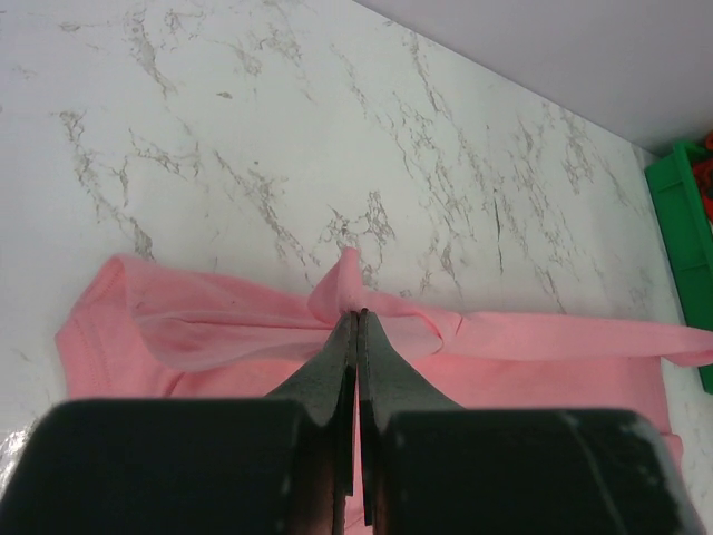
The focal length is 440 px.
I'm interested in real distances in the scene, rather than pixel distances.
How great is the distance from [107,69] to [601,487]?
1.252ft

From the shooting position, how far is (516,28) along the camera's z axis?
1.613ft

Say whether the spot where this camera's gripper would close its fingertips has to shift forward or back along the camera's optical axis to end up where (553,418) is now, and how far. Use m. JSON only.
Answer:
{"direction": "back", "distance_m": 0.116}

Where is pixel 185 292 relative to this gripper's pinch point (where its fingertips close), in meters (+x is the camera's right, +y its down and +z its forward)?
(-0.115, -0.003, 0.137)

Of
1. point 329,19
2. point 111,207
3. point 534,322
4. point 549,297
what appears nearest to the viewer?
point 111,207

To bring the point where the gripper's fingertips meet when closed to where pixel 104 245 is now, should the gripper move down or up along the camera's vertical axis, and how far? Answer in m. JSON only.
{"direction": "up", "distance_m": 0.034}

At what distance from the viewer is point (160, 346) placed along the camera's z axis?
261mm

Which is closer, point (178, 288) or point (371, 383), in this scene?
point (371, 383)

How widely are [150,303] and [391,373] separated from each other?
0.23 metres

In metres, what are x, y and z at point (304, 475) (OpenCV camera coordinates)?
(-0.006, 0.020, 0.043)

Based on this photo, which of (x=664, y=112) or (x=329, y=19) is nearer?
(x=329, y=19)

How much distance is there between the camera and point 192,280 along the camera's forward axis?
29.6 centimetres

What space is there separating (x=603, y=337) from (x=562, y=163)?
249mm

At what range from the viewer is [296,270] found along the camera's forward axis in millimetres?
342

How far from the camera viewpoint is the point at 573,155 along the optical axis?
0.59 metres

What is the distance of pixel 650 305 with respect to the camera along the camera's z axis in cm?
57.7

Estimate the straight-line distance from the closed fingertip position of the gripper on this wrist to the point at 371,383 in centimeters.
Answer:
6.3

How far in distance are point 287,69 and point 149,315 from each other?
0.823 ft

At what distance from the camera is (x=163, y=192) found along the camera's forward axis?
1.009 ft

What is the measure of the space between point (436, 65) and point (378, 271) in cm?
27.2

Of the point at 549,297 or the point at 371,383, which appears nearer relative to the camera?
the point at 371,383

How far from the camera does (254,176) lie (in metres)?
0.35

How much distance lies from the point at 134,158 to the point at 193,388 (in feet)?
0.54

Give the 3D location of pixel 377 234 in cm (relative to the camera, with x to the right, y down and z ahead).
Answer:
(1.2, -3.1, 38.9)

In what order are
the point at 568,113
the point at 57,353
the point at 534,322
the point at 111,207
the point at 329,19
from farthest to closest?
the point at 568,113 > the point at 329,19 > the point at 534,322 > the point at 111,207 > the point at 57,353

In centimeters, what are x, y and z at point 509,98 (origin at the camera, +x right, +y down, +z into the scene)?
(18.6, -21.6, 55.0)

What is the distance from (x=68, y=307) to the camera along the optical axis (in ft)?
0.86
